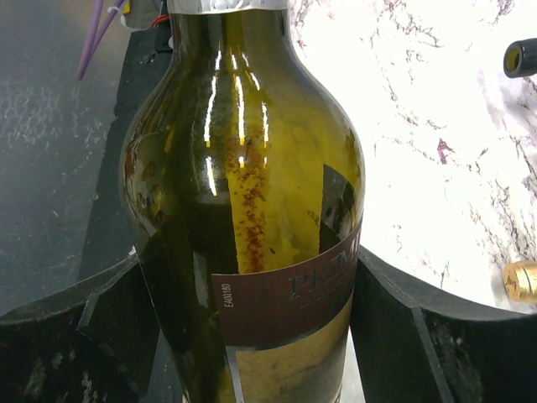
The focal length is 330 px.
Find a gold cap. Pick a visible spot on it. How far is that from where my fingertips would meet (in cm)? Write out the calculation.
Where the fingertips would meet: pixel (258, 247), depth ≈ 14.9 cm
Gold cap: pixel (521, 273), depth ≈ 22.6 cm
Forward = object depth − fingertip depth = 22.6 − 14.9 = 7.7 cm
Right of the fingertips ≈ 18.0 cm
Down from the fingertips ≈ 2.9 cm
Total distance = √(forward² + right² + down²) = √(7.7² + 18.0² + 2.9²) = 19.8 cm
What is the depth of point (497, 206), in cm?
27.8
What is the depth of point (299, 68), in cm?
8.5
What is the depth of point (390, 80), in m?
0.344
